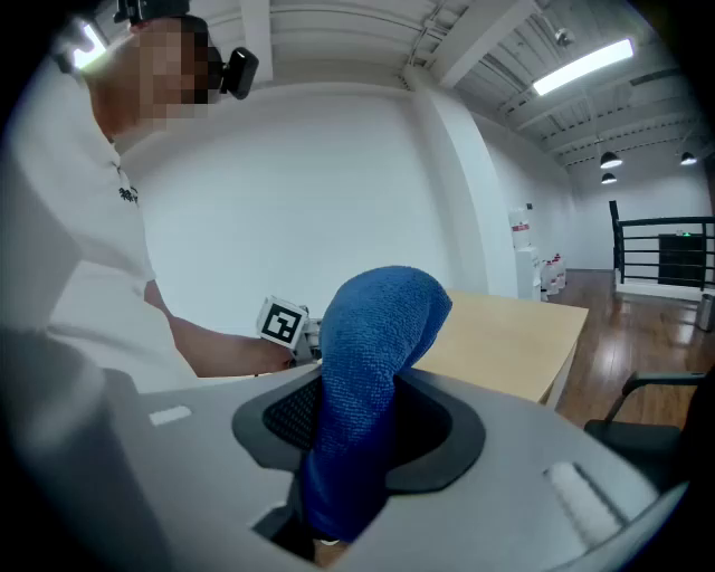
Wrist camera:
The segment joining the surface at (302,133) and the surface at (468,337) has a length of 162 cm.
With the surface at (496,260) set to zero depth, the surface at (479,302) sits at -34 cm.
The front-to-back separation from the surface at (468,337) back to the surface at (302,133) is 39 cm.
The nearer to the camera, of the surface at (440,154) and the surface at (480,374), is the surface at (480,374).
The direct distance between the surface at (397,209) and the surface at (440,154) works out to 69 cm.
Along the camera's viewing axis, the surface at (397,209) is 118 cm out.
